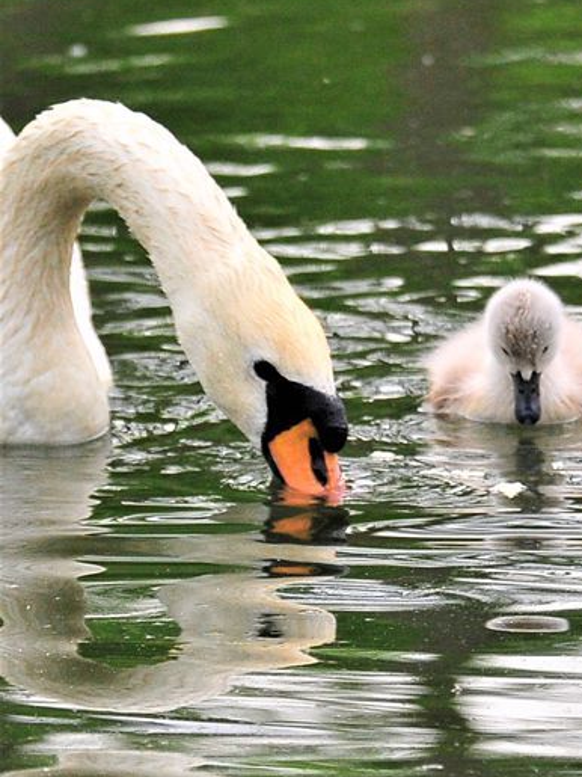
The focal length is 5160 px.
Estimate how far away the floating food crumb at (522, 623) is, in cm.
1302.3
